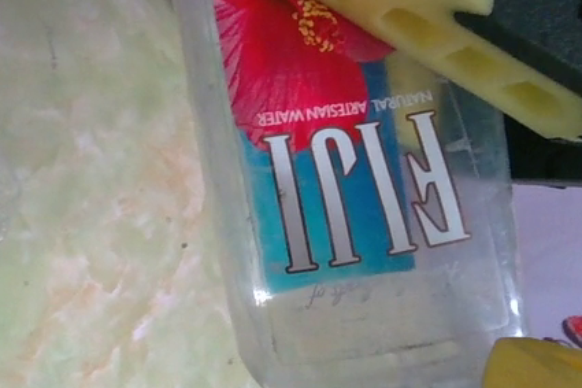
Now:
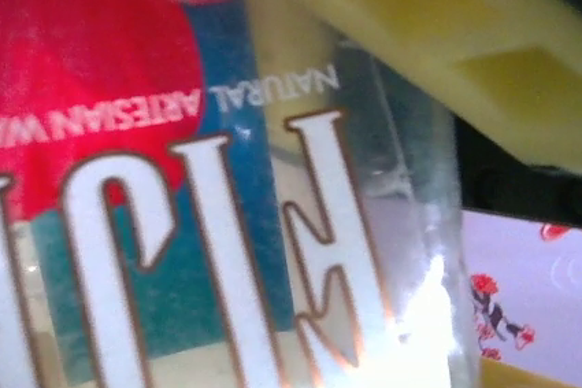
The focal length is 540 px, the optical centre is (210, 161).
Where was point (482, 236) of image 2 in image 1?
[581, 276]
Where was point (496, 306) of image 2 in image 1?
out of view
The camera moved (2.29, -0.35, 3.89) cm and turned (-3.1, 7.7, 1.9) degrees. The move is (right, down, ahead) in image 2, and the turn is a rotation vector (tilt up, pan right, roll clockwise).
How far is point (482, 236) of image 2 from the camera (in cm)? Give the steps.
Match in image 1: (581, 276)
Lens distortion: small
Without the rotation = (581, 276) rotated by (3.1, -7.7, -1.9) degrees = (483, 228)
Disparity in y = 228 − 236 = -8 px, too small to triangulate
Estimated depth ≈ 59.1 cm
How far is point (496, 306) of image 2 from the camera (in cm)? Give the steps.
Match in image 1: out of view, so can't triangulate
Estimated depth ≈ 60.3 cm
